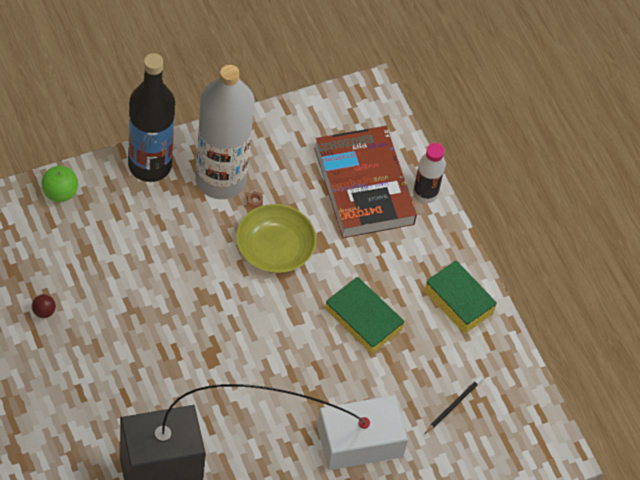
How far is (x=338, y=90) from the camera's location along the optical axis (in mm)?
3954

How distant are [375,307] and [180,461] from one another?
18.92 inches

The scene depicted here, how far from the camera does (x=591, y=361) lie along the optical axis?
480.4cm

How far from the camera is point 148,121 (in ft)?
12.022

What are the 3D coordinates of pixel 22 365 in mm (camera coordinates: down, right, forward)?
(203, -482, 3617)

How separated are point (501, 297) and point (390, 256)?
20.0 cm

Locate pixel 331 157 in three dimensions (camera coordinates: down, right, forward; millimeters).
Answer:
(-142, 20, 3840)

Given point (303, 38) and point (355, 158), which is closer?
point (355, 158)

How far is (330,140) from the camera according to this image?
385.8 cm

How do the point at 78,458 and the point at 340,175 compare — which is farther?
the point at 340,175

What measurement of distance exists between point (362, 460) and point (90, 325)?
1.652 ft

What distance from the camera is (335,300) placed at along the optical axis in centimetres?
369.9

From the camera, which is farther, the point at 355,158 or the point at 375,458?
the point at 355,158

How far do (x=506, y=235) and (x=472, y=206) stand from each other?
0.103 m

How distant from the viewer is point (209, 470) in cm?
354.8

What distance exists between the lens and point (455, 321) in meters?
3.716

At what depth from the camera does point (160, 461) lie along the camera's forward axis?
3.387 metres
